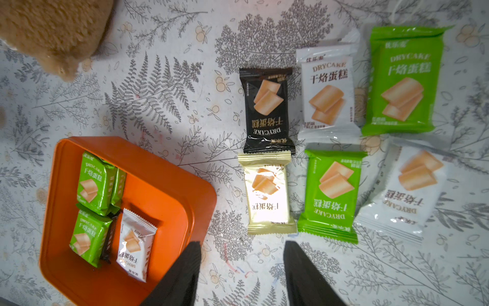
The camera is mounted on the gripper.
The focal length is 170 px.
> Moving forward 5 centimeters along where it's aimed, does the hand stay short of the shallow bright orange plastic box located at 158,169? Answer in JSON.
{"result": true}
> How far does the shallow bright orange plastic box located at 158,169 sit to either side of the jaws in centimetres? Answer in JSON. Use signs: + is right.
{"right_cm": -9.6}
